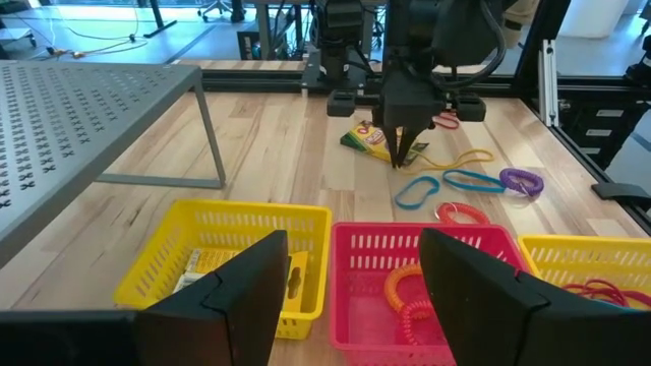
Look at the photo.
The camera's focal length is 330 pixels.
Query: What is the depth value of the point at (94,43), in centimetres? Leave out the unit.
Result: 346.8
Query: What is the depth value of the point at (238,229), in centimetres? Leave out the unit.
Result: 32.7
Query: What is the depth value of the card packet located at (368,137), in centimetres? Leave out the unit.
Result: 49.6
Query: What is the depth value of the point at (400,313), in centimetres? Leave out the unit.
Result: 27.6
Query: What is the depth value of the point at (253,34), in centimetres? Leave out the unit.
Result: 236.3
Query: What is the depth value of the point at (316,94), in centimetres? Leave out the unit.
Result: 64.9
